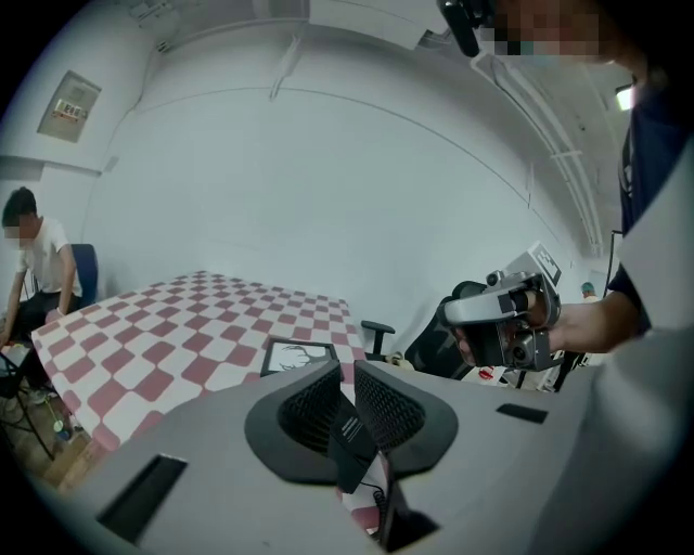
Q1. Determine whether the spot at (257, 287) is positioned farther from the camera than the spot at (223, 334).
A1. Yes.

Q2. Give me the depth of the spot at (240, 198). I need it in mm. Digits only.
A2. 848

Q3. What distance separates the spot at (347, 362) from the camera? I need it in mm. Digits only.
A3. 458

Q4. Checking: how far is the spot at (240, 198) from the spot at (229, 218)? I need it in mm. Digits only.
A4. 139

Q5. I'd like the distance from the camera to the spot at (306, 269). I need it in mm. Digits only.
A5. 984

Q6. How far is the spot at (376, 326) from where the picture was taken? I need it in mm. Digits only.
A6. 1012

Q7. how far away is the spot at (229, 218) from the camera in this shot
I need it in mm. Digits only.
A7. 862

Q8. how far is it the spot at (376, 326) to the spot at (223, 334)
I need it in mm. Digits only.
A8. 834

